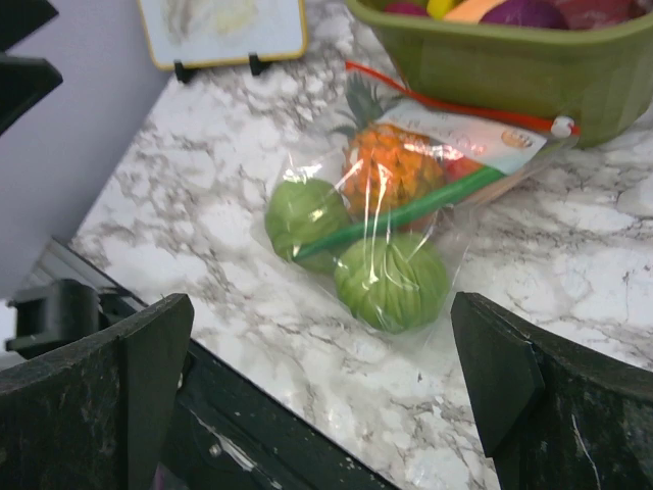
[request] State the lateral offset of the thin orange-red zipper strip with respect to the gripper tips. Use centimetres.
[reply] right by 17.0
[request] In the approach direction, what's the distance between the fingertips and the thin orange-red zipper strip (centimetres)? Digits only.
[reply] 24.4
